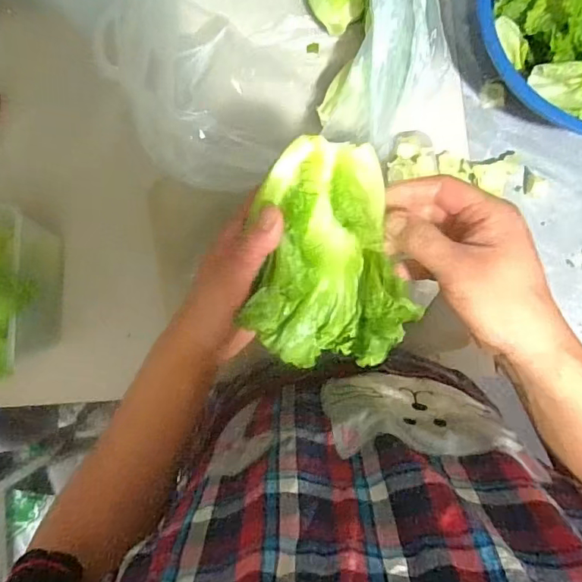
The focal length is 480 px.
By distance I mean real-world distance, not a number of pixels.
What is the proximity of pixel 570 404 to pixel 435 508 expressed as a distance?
0.129m

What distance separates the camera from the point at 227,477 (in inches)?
12.38

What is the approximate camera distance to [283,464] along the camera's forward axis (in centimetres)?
30.0

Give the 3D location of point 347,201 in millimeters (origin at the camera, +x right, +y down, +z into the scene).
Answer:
(39, -64, 342)

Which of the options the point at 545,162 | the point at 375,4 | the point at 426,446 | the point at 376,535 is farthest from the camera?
the point at 545,162

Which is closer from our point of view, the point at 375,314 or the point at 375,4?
the point at 375,314

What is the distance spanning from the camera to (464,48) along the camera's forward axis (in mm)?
658

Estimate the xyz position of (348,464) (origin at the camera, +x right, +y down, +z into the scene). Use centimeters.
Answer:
(3.6, 10.9, 31.3)

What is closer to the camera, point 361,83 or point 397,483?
point 397,483

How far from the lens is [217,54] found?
25.48 inches

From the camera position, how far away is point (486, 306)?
33.1 cm

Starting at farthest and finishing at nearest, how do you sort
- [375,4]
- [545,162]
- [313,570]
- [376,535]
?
[545,162], [375,4], [376,535], [313,570]

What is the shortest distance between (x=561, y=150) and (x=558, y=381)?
1.471 ft

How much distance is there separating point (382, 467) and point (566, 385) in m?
0.134

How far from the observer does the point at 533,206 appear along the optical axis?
648 millimetres

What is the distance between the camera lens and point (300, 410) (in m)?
0.360

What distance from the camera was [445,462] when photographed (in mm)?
309

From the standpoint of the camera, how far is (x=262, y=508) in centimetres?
26.9

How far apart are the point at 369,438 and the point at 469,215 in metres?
0.171

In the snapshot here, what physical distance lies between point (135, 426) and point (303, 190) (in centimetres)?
21.8

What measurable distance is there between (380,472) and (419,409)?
78mm

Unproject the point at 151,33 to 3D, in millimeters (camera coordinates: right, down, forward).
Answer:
(-171, -315, 565)

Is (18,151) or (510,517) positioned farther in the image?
(18,151)
